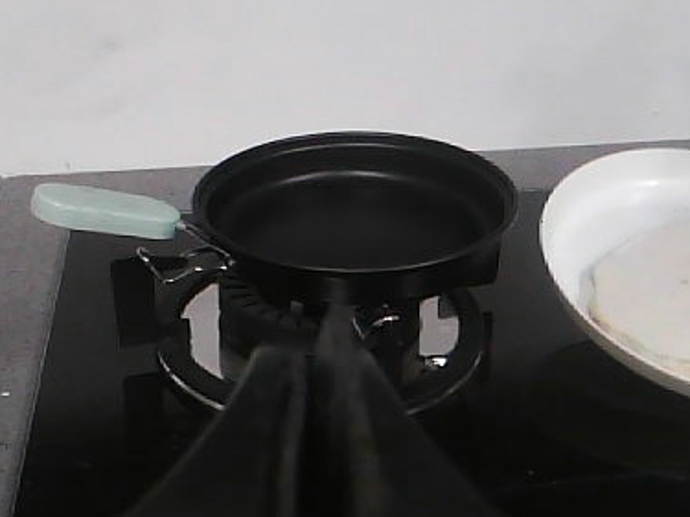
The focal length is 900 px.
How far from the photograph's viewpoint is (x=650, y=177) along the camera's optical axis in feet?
1.755

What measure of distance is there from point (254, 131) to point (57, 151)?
0.514 ft

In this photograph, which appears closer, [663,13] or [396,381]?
[396,381]

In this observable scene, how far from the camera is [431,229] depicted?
49.1 centimetres

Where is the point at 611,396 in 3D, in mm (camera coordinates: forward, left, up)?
(463, -134, -69)

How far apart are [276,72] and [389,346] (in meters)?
0.337

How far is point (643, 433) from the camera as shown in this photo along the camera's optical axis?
438 millimetres

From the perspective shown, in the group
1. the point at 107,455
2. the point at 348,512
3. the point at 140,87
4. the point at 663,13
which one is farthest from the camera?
the point at 663,13

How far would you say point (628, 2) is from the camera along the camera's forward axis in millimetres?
738

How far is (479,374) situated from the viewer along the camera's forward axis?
477 millimetres

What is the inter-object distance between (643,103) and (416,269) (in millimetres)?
475

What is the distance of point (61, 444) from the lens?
1.380 ft

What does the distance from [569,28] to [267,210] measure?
0.363m

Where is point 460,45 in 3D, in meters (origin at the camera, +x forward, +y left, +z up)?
(0.728, -0.094, 0.174)

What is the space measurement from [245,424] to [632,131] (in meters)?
0.763

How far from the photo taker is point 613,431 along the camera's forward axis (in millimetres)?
438

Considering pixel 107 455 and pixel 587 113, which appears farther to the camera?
pixel 587 113

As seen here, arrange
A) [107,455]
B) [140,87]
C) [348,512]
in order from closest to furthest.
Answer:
[348,512], [107,455], [140,87]

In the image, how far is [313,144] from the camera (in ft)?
1.745

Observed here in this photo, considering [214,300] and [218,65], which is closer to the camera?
[214,300]

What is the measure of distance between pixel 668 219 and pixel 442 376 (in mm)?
170

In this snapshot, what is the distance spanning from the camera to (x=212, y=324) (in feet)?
1.596

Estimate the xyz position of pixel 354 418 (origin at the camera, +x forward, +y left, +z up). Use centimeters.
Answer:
(9.8, -0.1, -1.7)
